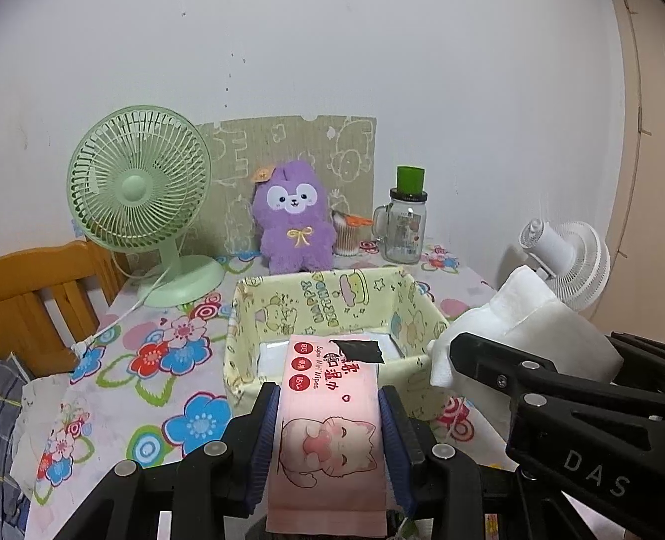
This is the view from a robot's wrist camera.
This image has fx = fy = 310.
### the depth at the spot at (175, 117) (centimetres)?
33.0 cm.

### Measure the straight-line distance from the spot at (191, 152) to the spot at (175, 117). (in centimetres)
5.6 cm.

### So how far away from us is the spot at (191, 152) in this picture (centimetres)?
36.1 cm.

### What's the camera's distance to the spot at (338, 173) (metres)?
0.626 m.

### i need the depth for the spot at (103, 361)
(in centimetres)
33.0 cm.

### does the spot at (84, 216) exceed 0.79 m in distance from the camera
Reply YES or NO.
NO.

